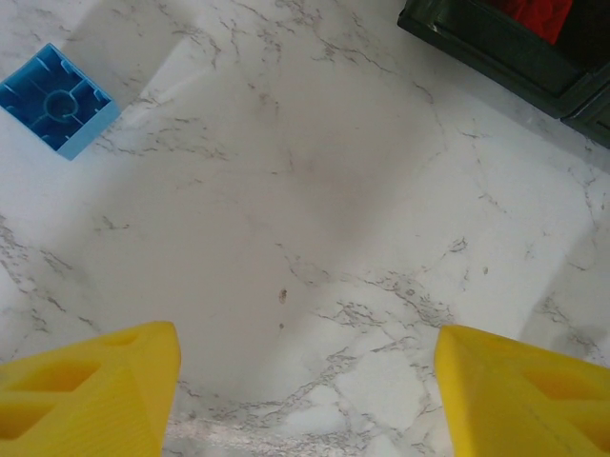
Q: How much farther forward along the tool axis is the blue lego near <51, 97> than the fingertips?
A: 92 mm
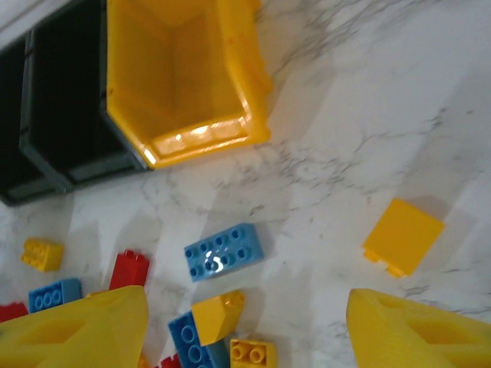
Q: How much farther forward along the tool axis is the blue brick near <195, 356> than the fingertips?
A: 95 mm
